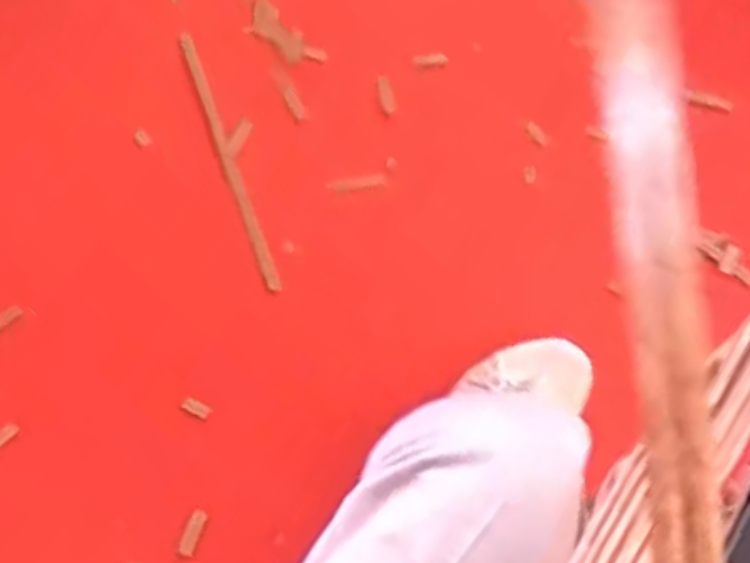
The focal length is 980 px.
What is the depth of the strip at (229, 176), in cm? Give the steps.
Opposite edges: (180, 35), (275, 292)
Actual size: about 27.0 cm
Size in pixels = sqrt((275 - 180)^2 + (292 - 35)^2) = 274 px
Depth = focal length * actual size / size in pixels = 980 * 27.0 / 274 = 96.6 cm
